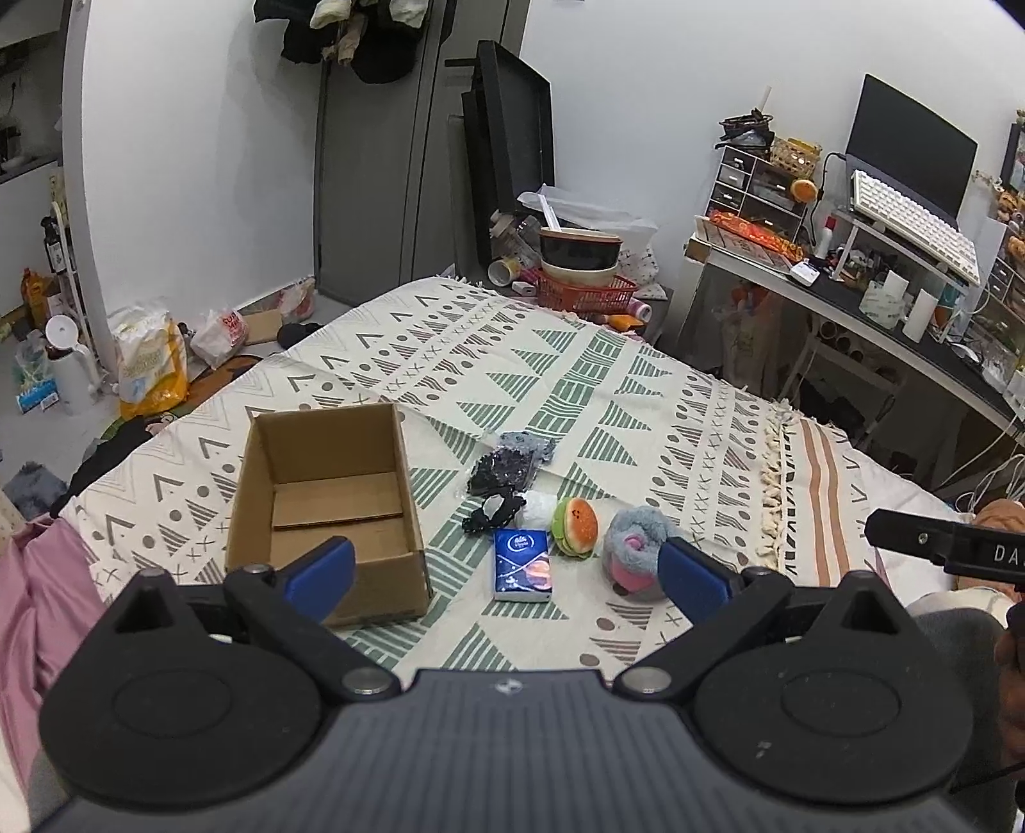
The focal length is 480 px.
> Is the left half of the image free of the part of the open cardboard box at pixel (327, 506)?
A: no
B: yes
A
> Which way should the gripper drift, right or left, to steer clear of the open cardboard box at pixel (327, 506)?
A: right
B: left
A
